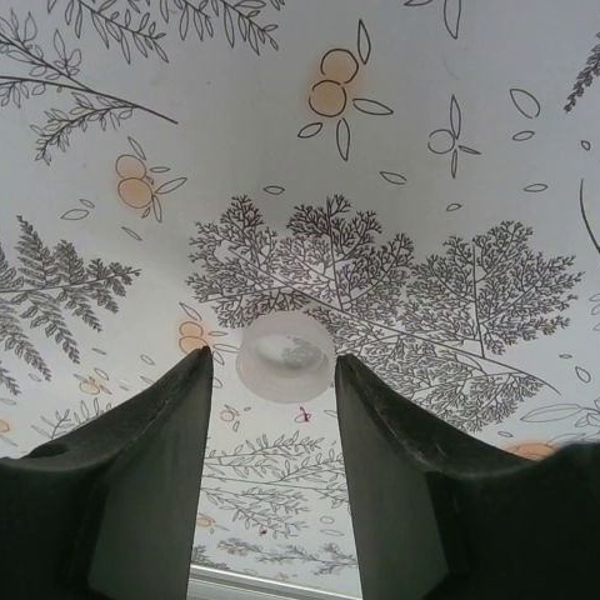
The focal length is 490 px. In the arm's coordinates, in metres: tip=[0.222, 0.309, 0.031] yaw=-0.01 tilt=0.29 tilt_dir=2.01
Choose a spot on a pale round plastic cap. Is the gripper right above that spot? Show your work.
Pale round plastic cap: pixel (285, 356)
Where the gripper would land: (280, 323)
Error right in the image ≈ 0.002 m
Error up in the image ≈ -0.016 m
Image right, in the arm's axes = (cos(yaw), sin(yaw)) = (cos(-0.01), sin(-0.01)) = (1.000, -0.010)
Image up, in the arm's axes = (-sin(yaw), cos(yaw)) = (0.010, 1.000)
Move = error right * image right + error up * image up = 0.002 * (1.000, -0.010) + (-0.016) * (0.010, 1.000) = (0.002, -0.016) m
Target = tip + move = (0.222, 0.309) + (0.002, -0.016) = (0.224, 0.293) m
Length of the move = sqrt(0.002^2 + (-0.016)^2) = 0.016 m
Lined up (within 0.02 m)? 0.016 < 0.02, so yes
